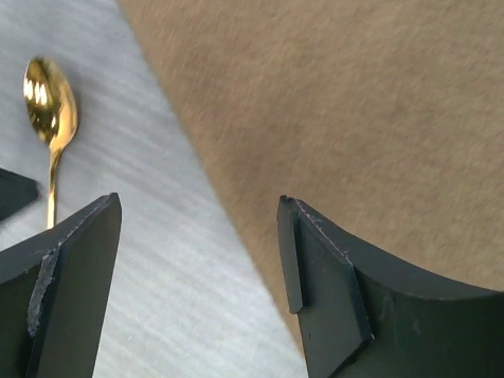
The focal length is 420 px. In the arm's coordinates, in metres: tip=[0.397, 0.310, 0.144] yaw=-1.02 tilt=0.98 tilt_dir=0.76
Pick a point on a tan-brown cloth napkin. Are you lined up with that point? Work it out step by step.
Tan-brown cloth napkin: pixel (345, 53)
Where the gripper would land, going straight down: (259, 200)
Offset right in the image ≈ 0.054 m
Offset up in the image ≈ 0.089 m
Image right, in the arm's axes = (cos(yaw), sin(yaw)) = (cos(-1.02), sin(-1.02)) = (0.523, -0.852)
Image up, in the arm's axes = (-sin(yaw), cos(yaw)) = (0.852, 0.523)
Move = offset right × image right + offset up × image up = 0.054 × (0.523, -0.852) + 0.089 × (0.852, 0.523) = (0.104, 0.001) m
Goal = tip + move = (0.397, 0.310) + (0.104, 0.001) = (0.501, 0.311) m
Length of the move = √(0.104² + 0.001²) = 0.104 m
Lined up (within 0.02 m)? 0.104 ≥ 0.02, so no
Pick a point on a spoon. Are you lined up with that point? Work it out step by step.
Spoon: pixel (49, 95)
Where the gripper would land, going straight down: (259, 200)
Offset right in the image ≈ -0.143 m
Offset up in the image ≈ 0.070 m
Image right, in the arm's axes = (cos(yaw), sin(yaw)) = (cos(-1.02), sin(-1.02)) = (0.523, -0.852)
Image up, in the arm's axes = (-sin(yaw), cos(yaw)) = (0.852, 0.523)
Move = offset right × image right + offset up × image up = -0.143 × (0.523, -0.852) + 0.070 × (0.852, 0.523) = (-0.015, 0.158) m
Goal = tip + move = (0.397, 0.310) + (-0.015, 0.158) = (0.382, 0.468) m
Length of the move = √((-0.015)² + 0.158²) = 0.159 m
Lined up (within 0.02 m)? 0.159 ≥ 0.02, so no
